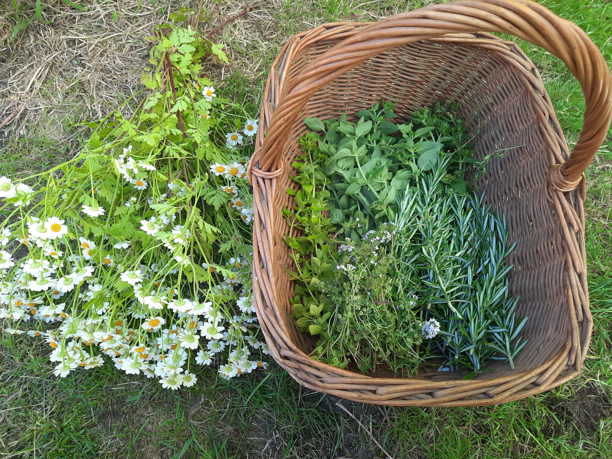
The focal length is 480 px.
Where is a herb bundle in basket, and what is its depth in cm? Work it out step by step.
Position in the image: (398, 245)
Edges: (344, 115), (444, 368)
Size in pixels = sqrt((444 - 344)**2 + (368 - 115)**2) = 272 px
Real size ~ 26.0 cm
Depth = focal length * real size / size in pixels = 480 * 26.0 / 272 = 45.9 cm
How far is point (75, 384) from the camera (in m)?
0.536
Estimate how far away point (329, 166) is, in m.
0.492
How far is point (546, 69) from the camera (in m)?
0.623
